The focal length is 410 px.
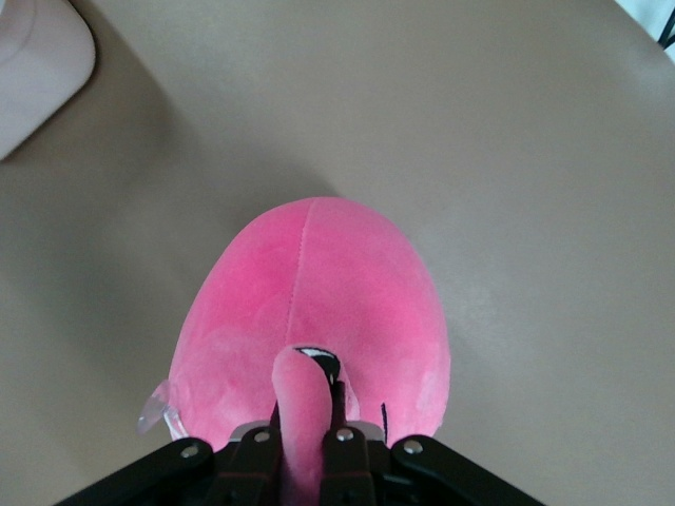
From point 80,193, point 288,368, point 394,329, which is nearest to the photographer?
point 288,368

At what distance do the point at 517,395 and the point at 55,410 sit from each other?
476mm

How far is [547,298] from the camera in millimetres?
386

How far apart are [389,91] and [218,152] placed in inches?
6.91

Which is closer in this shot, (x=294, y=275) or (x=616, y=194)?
(x=294, y=275)

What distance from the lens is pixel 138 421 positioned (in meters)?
0.417

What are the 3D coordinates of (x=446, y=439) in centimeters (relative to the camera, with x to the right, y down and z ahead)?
(10.5, 18.2, 39.9)

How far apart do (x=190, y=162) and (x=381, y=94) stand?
0.650 ft

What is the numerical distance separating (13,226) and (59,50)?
19.4 cm

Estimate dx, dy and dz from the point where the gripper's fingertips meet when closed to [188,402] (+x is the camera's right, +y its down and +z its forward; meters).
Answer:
(-0.055, 0.004, 0.012)

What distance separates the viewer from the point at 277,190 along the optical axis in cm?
39.9

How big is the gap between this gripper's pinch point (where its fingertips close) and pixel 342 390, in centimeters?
2.0

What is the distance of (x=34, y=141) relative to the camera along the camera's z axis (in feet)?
1.355

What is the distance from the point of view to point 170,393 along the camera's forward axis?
183mm

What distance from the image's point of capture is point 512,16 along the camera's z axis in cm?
37.4

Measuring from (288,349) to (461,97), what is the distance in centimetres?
32.1

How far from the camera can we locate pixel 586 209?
1.243 ft

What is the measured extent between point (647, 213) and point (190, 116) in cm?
44.4

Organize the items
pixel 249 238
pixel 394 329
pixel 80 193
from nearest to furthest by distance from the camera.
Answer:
pixel 394 329
pixel 249 238
pixel 80 193

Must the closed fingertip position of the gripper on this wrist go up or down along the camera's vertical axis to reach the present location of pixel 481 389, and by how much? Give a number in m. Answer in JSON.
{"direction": "down", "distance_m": 0.071}

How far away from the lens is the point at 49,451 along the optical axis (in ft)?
1.416

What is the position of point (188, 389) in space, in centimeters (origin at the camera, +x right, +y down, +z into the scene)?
(-6.6, 5.9, 17.7)

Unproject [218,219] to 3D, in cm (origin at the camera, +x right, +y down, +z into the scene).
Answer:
(-12.0, -3.5, 40.5)

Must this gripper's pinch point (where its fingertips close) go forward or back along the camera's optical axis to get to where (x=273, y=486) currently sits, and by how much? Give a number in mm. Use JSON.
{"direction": "back", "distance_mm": 62}

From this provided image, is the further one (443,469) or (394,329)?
(394,329)

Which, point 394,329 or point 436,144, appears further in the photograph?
point 436,144

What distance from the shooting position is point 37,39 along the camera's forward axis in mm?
315
